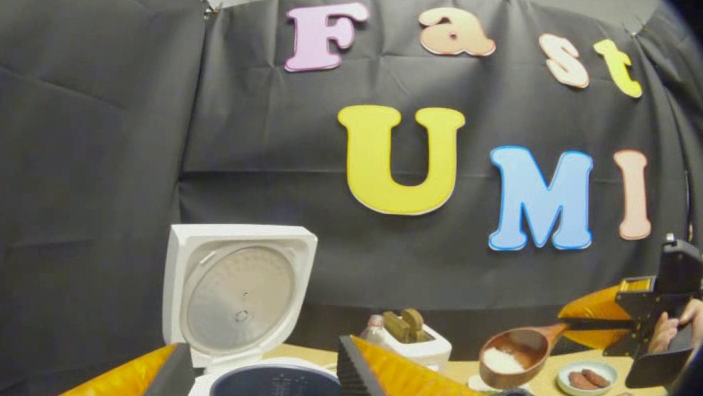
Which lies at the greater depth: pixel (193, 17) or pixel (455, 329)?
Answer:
pixel (193, 17)
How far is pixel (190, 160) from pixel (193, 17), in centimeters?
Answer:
72.0
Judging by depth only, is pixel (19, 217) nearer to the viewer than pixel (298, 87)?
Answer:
Yep.
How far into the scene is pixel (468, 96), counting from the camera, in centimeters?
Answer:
87.4
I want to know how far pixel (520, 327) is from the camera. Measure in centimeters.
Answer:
77.0
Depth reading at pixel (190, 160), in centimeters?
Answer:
95.3
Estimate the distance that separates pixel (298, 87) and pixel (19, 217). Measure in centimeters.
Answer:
88.2
